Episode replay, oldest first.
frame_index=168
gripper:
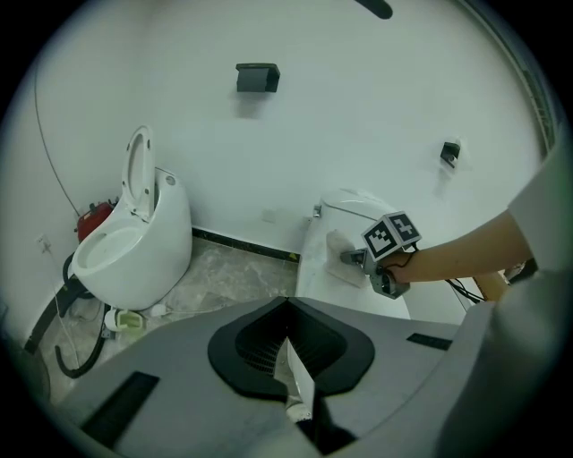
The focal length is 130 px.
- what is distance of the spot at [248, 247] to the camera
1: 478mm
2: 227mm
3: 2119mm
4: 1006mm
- 4
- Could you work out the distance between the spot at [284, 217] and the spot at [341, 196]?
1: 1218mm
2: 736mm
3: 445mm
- 3
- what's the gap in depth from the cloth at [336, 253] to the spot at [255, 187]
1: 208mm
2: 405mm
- 2
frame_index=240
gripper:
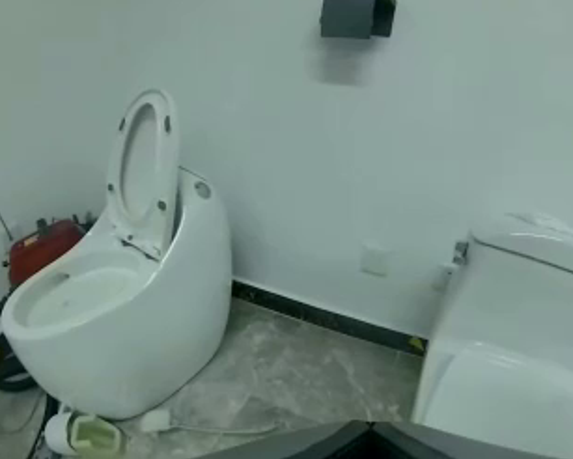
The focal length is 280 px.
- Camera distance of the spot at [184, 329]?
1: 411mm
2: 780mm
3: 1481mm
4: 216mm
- 2
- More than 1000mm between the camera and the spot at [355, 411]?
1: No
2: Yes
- 1
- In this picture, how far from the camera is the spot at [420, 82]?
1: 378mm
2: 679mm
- 2
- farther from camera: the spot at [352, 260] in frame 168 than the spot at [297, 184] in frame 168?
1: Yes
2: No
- 2
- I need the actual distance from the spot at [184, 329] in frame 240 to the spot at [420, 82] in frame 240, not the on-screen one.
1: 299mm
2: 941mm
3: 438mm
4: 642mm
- 2
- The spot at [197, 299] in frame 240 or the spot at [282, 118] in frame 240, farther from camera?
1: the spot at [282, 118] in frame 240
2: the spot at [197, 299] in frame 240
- 1
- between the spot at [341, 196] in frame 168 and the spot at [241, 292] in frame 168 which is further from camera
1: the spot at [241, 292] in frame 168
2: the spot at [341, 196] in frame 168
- 1
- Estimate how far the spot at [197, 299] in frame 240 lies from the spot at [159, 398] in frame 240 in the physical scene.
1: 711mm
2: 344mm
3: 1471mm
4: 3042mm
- 2
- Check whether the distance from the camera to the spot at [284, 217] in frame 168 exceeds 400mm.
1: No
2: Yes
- 2
